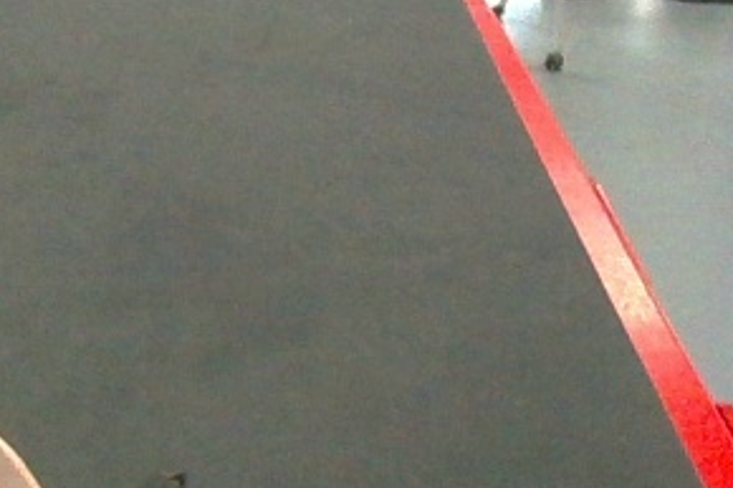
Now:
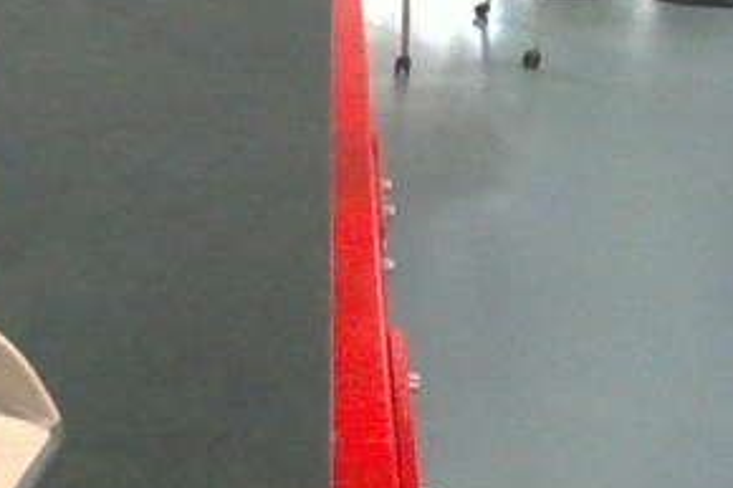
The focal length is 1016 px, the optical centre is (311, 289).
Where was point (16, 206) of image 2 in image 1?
[271, 274]
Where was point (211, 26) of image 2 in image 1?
[371, 62]
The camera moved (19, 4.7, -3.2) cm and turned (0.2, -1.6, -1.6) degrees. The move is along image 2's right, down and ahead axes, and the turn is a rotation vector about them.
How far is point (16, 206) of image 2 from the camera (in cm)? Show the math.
Same point in image 1: (271, 274)
Lens distortion: small
Corrected for the turn = (271, 274) rotated by (-0.2, 1.6, 1.6) degrees = (300, 277)
Shift in x = 300 - 16 = 284 px
Pixels from centre = 300 - 311 = -11 px
Depth = (focal length * move right - pixels from centre * move ahead) / shift = (1016 * 19 - (-11) * (-3.2)) / 284 = (19304 - 35.2) / 284 = 19268.8 / 284 = 67.8 cm
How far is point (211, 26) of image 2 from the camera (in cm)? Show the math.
Same point in image 1: (371, 62)
Lens distortion: small
Corrected for the turn = (371, 62) rotated by (-0.2, 1.6, 1.6) degrees = (406, 67)
Shift in x = 406 - 211 = 195 px
Pixels from centre = 406 - 311 = 95 px
Depth = (focal length * move right - pixels from centre * move ahead) / shift = (1016 * 19 - 95 * (-3.2)) / 195 = (19304 - (-304)) / 195 = 19608 / 195 = 100.6 cm
